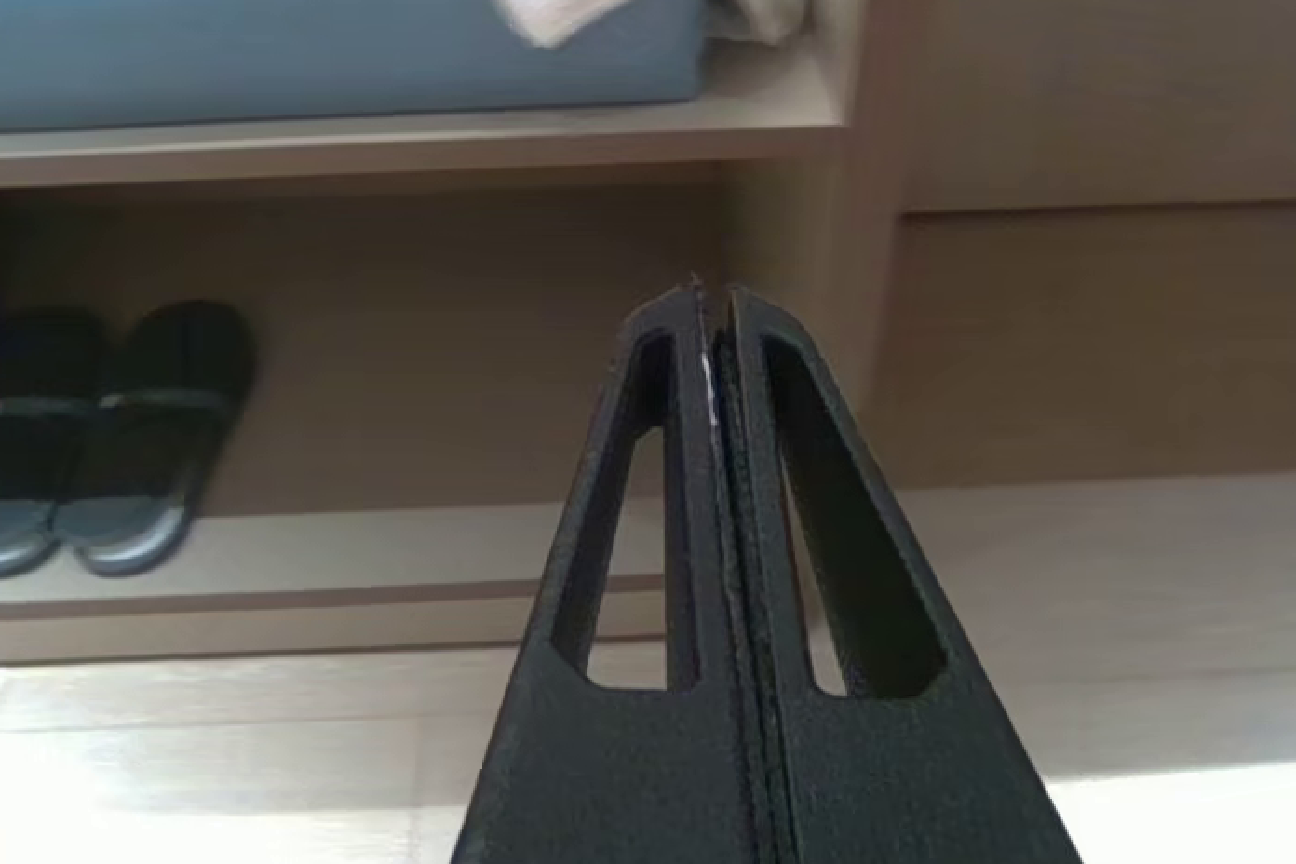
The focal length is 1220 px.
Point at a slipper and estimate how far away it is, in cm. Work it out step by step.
Location: (183, 360)
Edges: (97, 411), (214, 463)
Size in the image = sqrt((214 - 97)^2 + (463 - 411)^2) = 128 px
True size ≈ 10.1 cm
Distance = focal length * true size / size in the image = 1220 * 10.1 / 128 = 96.3 cm
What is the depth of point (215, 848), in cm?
78.3
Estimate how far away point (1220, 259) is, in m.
1.208
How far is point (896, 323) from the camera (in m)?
1.143
